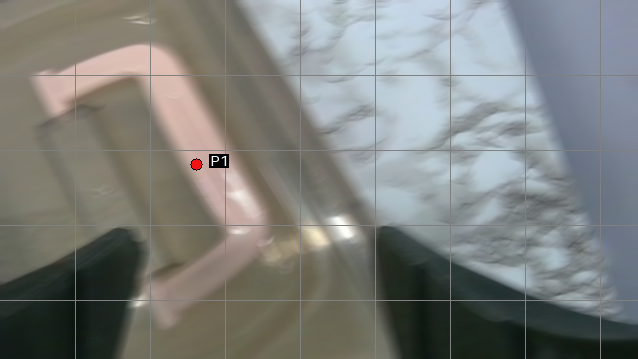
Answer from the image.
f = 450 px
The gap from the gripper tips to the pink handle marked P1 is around 5.6 centimetres.
